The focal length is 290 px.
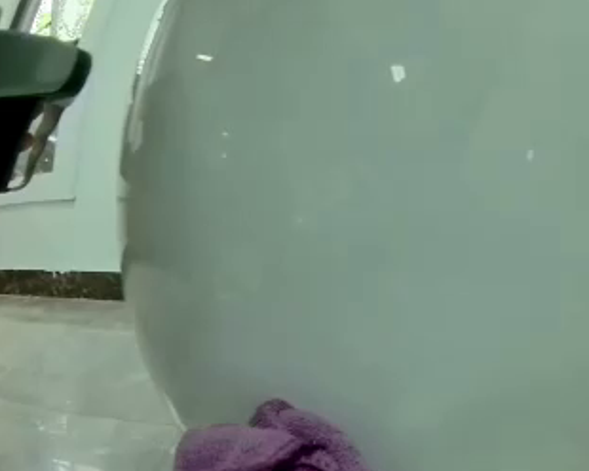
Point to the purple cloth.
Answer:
(295, 468)

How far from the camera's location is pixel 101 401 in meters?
0.361

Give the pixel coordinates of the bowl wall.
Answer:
[424, 209]

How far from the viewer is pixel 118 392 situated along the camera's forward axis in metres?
0.392

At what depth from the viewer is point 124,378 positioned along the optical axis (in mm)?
432

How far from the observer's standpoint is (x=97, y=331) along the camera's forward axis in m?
0.637

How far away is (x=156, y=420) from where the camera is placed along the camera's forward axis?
33.1cm

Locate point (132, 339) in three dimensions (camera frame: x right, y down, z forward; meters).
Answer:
(-0.377, 0.209, 0.601)

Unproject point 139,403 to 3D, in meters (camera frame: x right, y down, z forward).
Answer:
(-0.244, 0.230, 0.366)

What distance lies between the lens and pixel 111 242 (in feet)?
3.007

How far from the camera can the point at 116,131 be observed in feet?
3.059

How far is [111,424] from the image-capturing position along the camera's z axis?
1.023 feet
